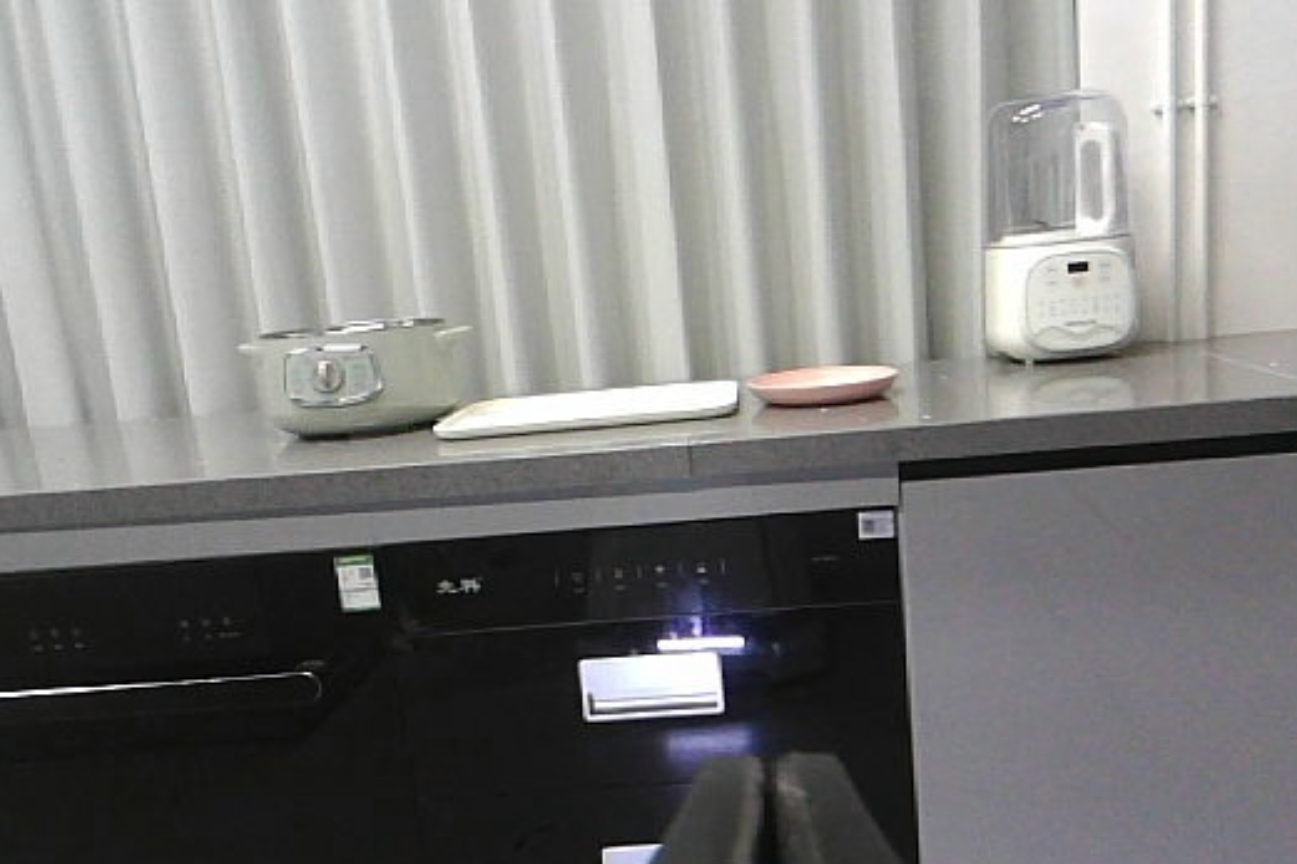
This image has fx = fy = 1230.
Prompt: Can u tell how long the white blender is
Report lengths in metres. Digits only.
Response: 0.36

